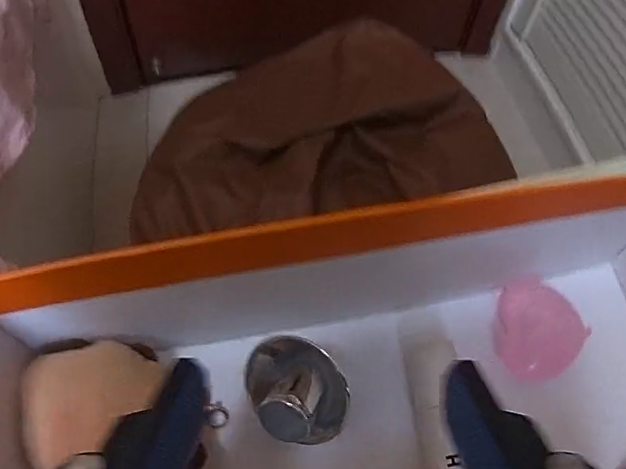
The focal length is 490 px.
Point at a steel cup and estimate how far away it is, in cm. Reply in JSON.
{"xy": [296, 389], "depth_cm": 12.7}
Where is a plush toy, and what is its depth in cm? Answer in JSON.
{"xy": [79, 396], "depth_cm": 12.5}
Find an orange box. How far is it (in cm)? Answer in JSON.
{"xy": [244, 241], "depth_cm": 11.8}
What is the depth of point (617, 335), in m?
0.175
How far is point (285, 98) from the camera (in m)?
0.623
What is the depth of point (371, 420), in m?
0.159
